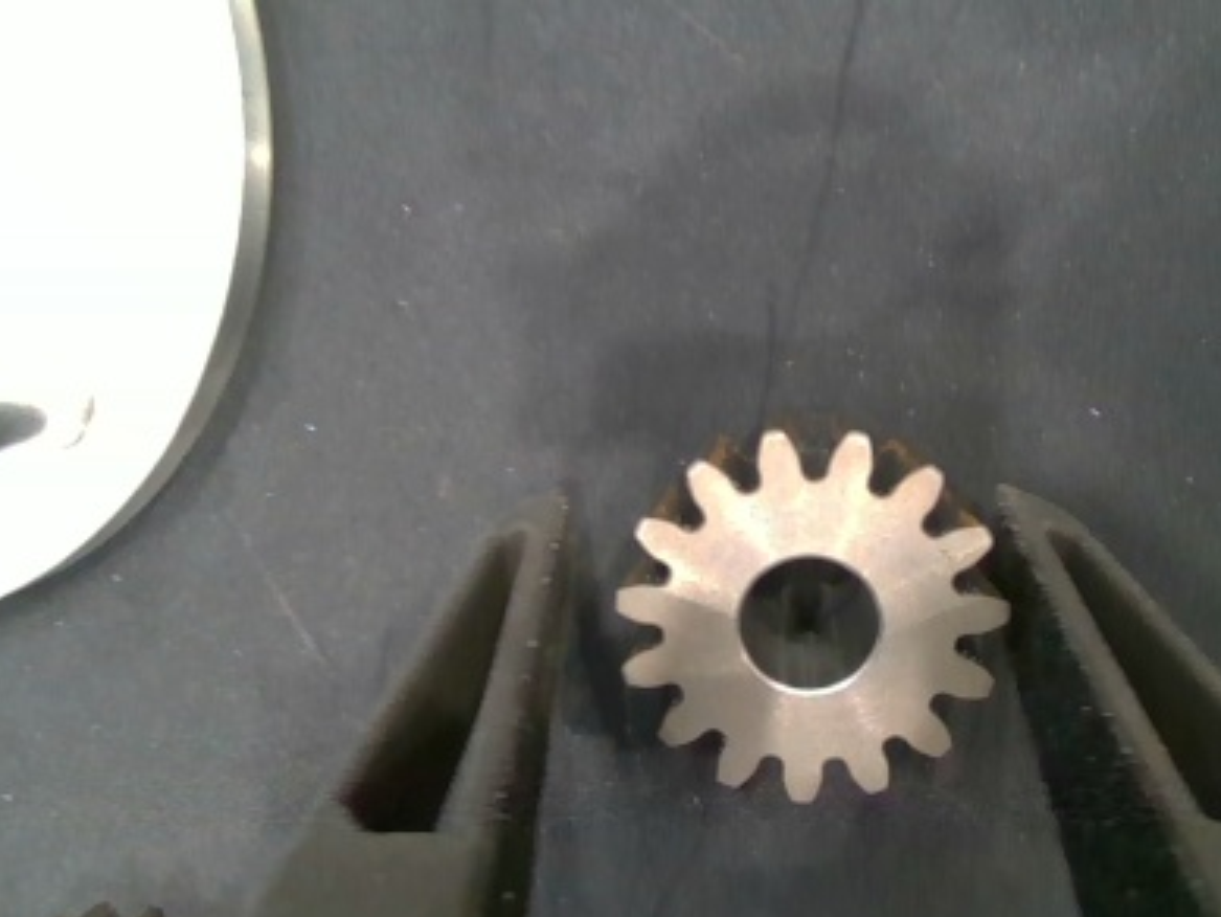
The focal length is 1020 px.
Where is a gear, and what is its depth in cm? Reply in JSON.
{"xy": [811, 613], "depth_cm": 12.8}
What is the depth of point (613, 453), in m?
0.13
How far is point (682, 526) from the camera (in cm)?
11.3
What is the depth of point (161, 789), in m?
0.15
